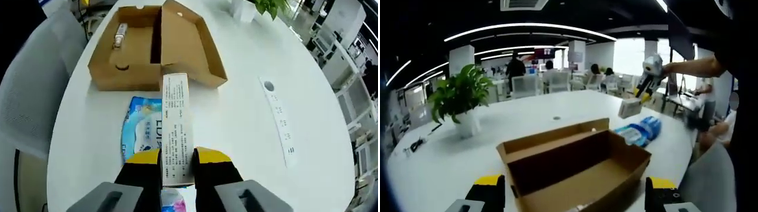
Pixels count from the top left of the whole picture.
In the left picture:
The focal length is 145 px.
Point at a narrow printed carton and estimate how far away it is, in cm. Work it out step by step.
Pixel: (176, 126)
Opposite edges: (162, 130), (191, 130)
Size in the image = 191 − 162 = 29 px
Actual size ≈ 2.5 cm
Depth = focal length × actual size ÷ size in the image = 145 × 2.5 ÷ 29 = 12.5 cm
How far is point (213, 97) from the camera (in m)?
0.348
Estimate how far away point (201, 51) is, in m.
0.420
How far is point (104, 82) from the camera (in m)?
0.294
